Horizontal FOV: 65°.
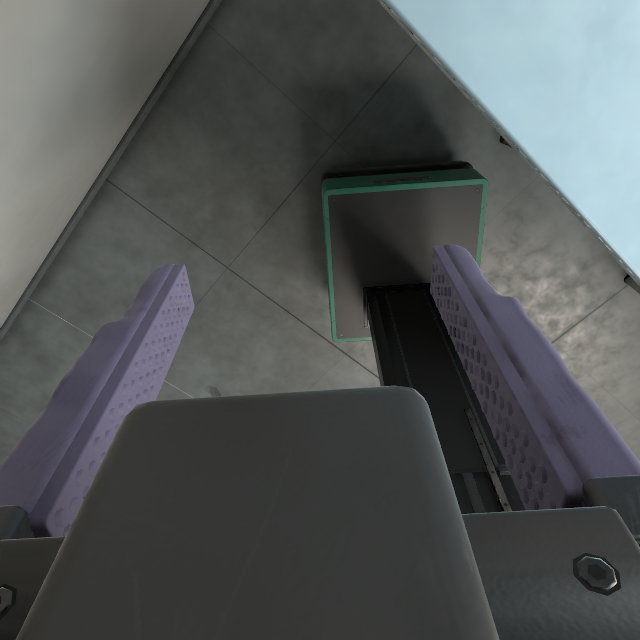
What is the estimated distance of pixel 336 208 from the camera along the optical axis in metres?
1.202

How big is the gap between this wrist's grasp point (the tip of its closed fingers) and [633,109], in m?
0.464

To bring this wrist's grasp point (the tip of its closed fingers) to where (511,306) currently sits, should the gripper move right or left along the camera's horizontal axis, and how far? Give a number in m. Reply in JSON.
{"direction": "right", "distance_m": 0.051}

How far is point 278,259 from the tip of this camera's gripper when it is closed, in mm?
1379

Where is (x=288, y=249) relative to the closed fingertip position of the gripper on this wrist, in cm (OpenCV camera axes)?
(-9.2, -20.0, 134.7)

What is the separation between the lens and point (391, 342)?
1.097 m

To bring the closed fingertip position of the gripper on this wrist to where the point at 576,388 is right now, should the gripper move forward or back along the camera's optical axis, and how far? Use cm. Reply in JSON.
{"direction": "back", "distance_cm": 7.1}

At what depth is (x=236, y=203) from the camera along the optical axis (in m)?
1.440

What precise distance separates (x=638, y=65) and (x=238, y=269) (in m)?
1.224

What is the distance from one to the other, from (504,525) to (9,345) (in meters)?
1.943

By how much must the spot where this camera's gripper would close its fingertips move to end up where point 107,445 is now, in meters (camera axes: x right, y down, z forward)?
(-0.040, 0.040, -0.067)

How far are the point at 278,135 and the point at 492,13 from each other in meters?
0.981

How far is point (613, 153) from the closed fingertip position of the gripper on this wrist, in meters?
0.461

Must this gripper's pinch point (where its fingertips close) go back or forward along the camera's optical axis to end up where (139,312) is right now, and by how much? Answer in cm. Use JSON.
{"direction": "back", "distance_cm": 3.3}

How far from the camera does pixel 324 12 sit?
1.203 m

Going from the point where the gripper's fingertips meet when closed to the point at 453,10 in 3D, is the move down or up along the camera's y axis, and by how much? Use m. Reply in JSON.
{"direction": "up", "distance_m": 0.252}

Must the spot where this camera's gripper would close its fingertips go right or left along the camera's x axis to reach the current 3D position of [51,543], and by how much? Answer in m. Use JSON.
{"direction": "left", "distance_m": 0.030}

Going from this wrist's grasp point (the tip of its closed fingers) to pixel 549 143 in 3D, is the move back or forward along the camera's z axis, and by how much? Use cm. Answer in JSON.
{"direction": "forward", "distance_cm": 31.8}

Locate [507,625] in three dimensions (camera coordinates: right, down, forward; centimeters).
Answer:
(1.9, 3.1, 5.1)

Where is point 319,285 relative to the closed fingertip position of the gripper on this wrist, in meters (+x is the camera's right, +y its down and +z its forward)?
(0.002, -0.095, 1.410)
